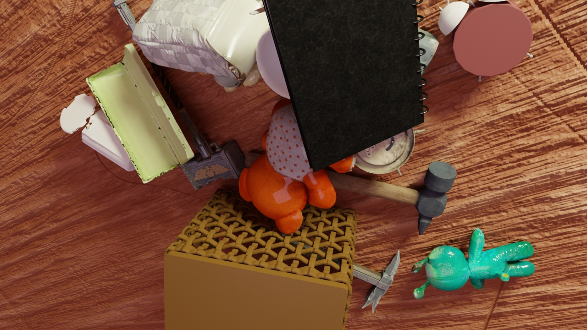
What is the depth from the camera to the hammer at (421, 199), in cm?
66.9
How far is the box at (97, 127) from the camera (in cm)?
70.4
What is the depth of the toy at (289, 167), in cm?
60.7
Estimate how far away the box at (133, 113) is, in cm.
64.9
